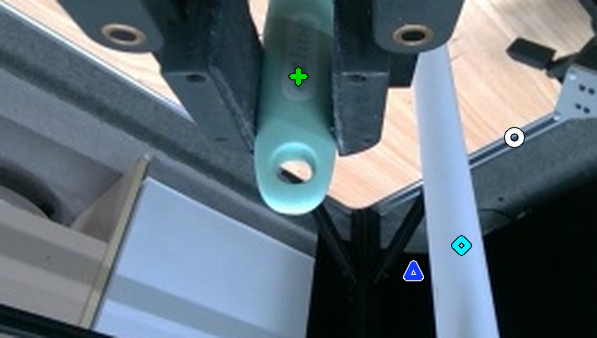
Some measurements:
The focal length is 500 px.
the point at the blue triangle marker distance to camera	1.77 m
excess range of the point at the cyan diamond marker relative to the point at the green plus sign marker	0.05 m
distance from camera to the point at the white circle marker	1.44 m
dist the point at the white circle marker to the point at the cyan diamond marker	1.42 m
